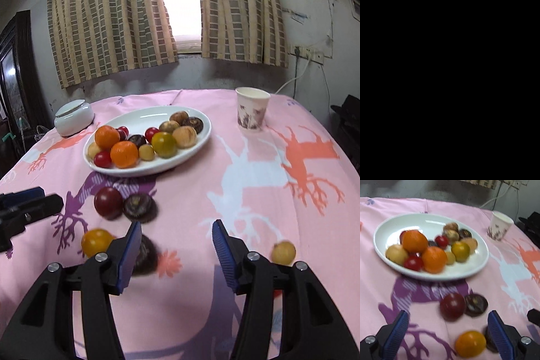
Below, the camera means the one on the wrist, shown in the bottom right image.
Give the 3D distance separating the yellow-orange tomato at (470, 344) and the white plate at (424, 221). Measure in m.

0.331 m.

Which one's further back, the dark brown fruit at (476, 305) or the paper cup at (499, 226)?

The paper cup.

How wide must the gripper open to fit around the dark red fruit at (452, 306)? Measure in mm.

37 mm.

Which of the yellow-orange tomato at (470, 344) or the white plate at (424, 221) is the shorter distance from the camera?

The yellow-orange tomato.

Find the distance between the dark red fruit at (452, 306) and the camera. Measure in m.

0.184 m.

